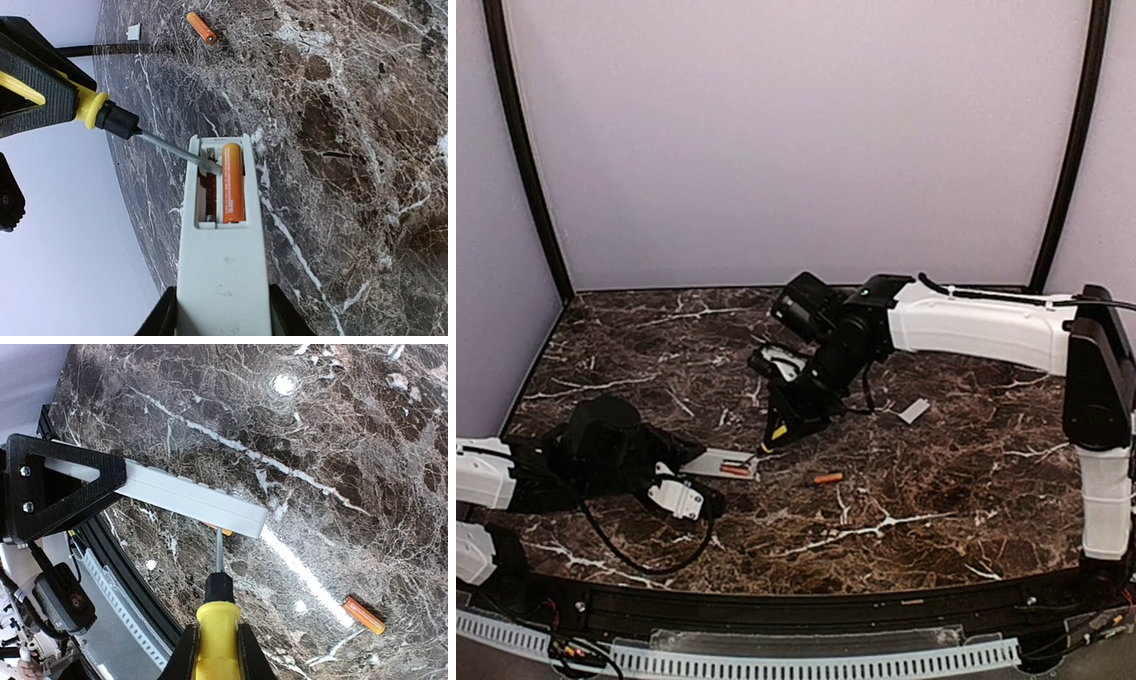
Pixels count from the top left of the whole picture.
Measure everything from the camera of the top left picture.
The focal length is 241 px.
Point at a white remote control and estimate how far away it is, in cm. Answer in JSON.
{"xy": [223, 280], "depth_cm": 8.3}
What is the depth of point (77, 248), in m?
0.52
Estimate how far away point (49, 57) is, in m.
0.09
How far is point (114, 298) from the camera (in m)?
0.51
